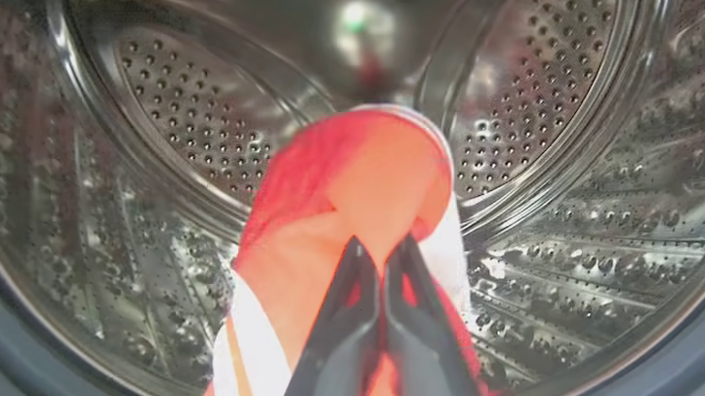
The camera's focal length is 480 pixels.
(1) Give the depth of the spot at (78, 346) relative to the camera.
Solution: It's roughly 22.3 cm from the lens.
(2) Give the depth of the spot at (156, 343) relative to the camera.
Solution: It's roughly 27.2 cm from the lens.
(3) Give the depth of the spot at (701, 344) relative to the camera.
Solution: It's roughly 21.0 cm from the lens.
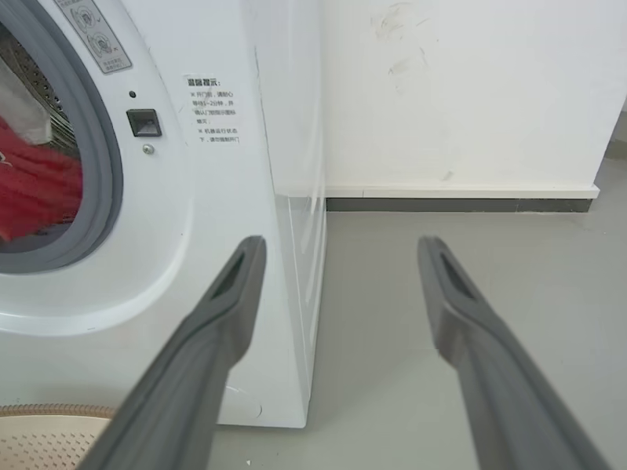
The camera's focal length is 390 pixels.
(4) Give the depth of the spot at (596, 339) relative to the camera.
Solution: It's roughly 65.7 cm from the lens.
(5) Give the depth of the spot at (418, 136) relative to the camera.
Solution: It's roughly 88.2 cm from the lens.
(6) Give the depth of the spot at (419, 60) relative to the camera.
Solution: It's roughly 78.1 cm from the lens.
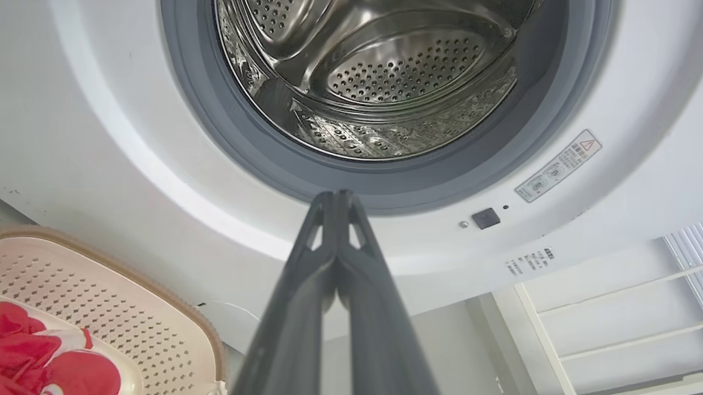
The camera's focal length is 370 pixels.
(7) Give the depth of the spot at (561, 199) relative to the camera.
Solution: It's roughly 35.5 cm from the lens.
(8) Give the depth of the basket @ (114, 295) relative to the camera.
Solution: It's roughly 41.4 cm from the lens.
(9) Give the depth of the spot at (174, 272) relative to the camera.
Solution: It's roughly 47.0 cm from the lens.
